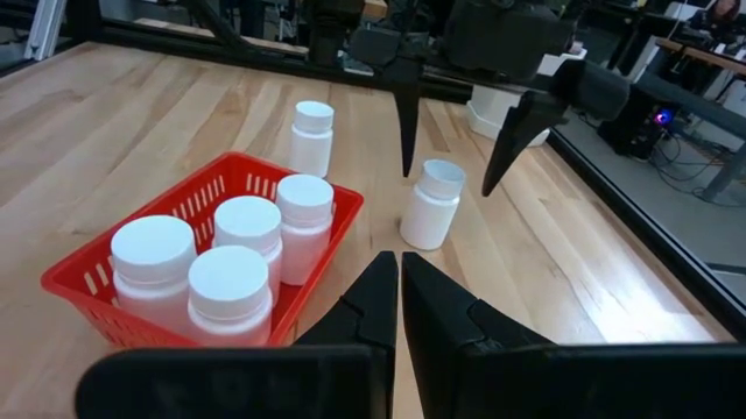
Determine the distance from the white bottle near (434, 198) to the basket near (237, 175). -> Just about 155 mm.
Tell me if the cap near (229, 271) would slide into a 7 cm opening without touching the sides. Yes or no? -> yes
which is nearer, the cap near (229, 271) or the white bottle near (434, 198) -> Going with the cap.
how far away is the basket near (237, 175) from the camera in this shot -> 291 mm from the camera.
